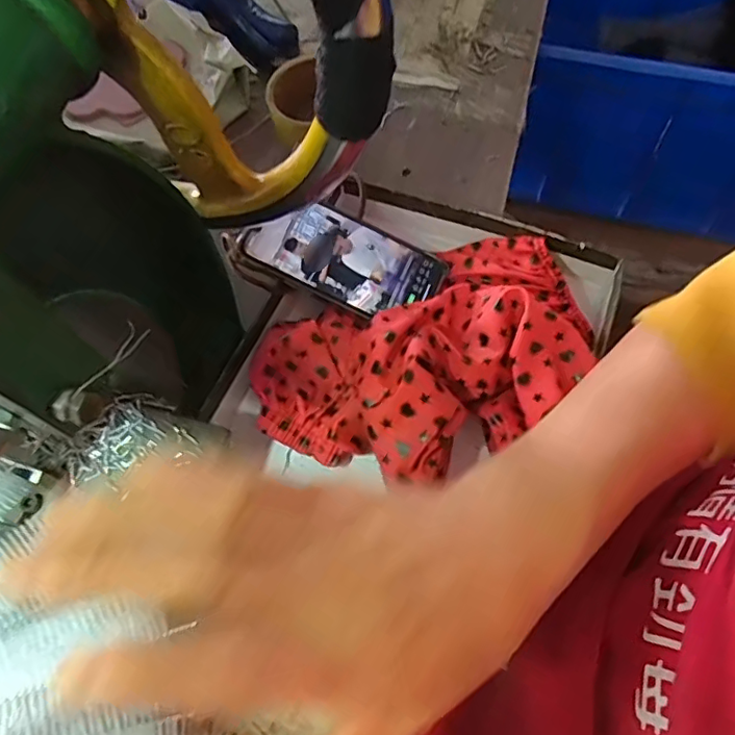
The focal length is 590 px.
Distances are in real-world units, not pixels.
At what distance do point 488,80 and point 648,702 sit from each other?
0.509m

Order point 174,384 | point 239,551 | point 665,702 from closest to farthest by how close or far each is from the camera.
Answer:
point 239,551, point 665,702, point 174,384

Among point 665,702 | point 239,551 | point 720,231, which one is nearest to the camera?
point 239,551

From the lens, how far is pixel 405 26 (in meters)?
0.586

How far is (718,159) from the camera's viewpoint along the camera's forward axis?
0.670 metres

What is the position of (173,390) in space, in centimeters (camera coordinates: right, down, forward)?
(-12.5, 1.5, 37.8)

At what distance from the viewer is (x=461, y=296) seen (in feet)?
1.354

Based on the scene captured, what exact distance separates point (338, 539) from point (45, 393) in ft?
0.437

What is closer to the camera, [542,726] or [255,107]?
[542,726]

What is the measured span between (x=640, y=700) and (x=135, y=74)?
427mm

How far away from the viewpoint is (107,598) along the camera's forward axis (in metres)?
0.152

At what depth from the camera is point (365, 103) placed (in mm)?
272

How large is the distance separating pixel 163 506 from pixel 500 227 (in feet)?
1.165

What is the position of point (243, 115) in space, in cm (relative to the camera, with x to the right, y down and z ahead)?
(-11.9, -24.1, 56.1)

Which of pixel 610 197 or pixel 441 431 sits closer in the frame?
pixel 441 431

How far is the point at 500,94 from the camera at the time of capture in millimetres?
545

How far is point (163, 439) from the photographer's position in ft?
1.167

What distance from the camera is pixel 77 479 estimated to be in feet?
1.138

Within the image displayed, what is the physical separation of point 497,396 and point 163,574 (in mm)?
270

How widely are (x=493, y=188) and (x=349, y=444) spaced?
26.4 centimetres

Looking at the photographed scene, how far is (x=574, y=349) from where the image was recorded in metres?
0.377

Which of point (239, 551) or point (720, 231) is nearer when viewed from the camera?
point (239, 551)

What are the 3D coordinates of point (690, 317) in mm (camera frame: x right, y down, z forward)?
(152, -24, 276)
